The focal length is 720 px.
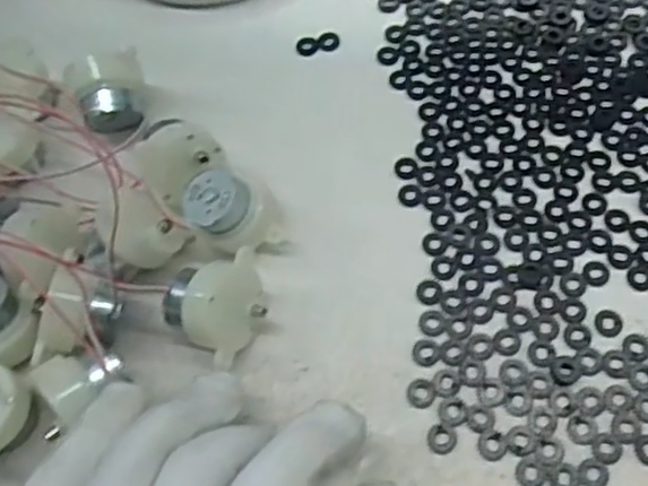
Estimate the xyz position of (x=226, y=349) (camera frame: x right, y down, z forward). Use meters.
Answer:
(-0.034, 0.039, 0.272)

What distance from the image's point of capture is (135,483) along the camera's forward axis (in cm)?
22.8

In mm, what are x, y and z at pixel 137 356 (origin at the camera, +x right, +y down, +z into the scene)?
(-69, 42, 286)

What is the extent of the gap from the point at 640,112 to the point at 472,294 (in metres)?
0.11

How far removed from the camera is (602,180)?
0.942 ft

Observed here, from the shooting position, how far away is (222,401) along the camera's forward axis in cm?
25.2

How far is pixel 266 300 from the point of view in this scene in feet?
0.96

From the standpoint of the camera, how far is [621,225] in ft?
0.91

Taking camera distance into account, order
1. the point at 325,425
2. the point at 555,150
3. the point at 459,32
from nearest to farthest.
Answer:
the point at 325,425 → the point at 555,150 → the point at 459,32

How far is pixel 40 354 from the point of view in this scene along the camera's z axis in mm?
276

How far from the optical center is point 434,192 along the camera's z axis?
300 mm

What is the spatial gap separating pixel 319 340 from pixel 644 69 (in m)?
0.19

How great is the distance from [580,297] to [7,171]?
242mm

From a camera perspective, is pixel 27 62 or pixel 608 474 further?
pixel 27 62

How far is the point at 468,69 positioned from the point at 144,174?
0.489 feet

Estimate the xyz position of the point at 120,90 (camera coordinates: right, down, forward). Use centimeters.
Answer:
(-8.8, -6.7, 32.8)

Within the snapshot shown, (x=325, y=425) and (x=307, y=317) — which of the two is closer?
(x=325, y=425)

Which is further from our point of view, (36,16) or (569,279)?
(36,16)

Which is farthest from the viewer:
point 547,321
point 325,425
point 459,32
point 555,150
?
point 459,32

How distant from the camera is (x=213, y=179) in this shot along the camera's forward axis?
0.937 ft

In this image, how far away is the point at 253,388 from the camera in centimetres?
27.7

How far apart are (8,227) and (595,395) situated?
0.741 feet

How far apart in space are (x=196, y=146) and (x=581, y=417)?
0.18 metres
